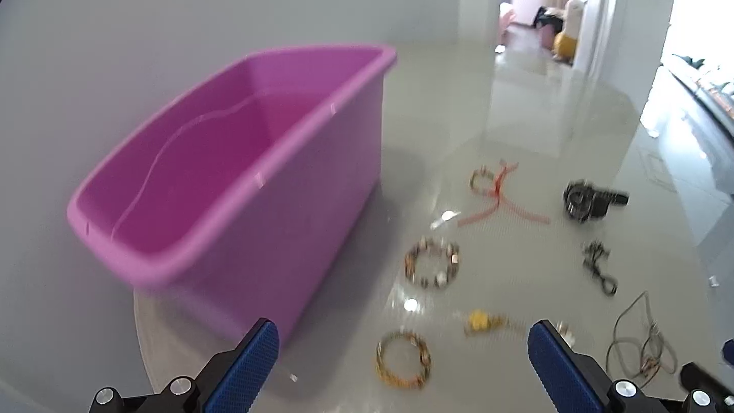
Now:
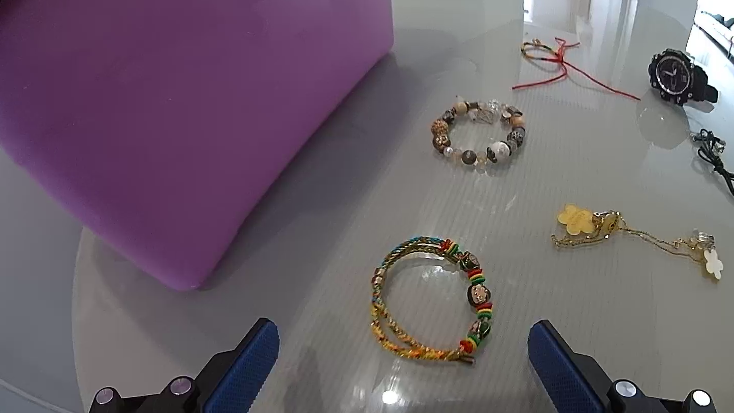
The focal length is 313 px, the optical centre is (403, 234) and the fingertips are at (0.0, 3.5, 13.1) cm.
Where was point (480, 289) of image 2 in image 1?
[425, 356]
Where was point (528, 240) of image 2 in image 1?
[452, 331]
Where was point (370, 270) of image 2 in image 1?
[374, 344]
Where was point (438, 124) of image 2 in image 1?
[407, 259]
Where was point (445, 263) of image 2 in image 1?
[410, 343]
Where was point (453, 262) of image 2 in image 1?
[413, 343]
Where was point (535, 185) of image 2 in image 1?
[460, 299]
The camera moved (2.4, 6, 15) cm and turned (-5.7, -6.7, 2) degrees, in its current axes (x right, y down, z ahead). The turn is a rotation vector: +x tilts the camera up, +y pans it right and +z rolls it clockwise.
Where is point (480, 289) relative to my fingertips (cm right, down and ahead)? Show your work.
In image 1: (425, 356)
Lens distortion: too large to triangulate
Depth: about 12.4 cm
Right of the camera = (x - centre x) * depth / focal length = (480 - 403) * 12.4 / 313 = 3.1 cm
Down from the camera = (y - centre y) * depth / focal length = (289 - 234) * 12.4 / 313 = 2.2 cm
From the fingertips = (right, down, depth) - fingertips = (3.1, 2.2, 12.4) - (0.0, 3.5, 13.1) = (3.1, -1.3, -0.7) cm
Between the fingers? maybe
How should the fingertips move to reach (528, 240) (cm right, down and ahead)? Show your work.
In image 1: (452, 331)
Lens distortion: too large to triangulate
Depth: about 14.1 cm
Right of the camera: about 5.9 cm
Down from the camera: about 0.3 cm
From the fingertips = (right, down, depth) - fingertips = (5.9, 0.3, 14.1) - (0.0, 3.5, 13.1) = (5.9, -3.2, 1.0) cm
Between the fingers? no
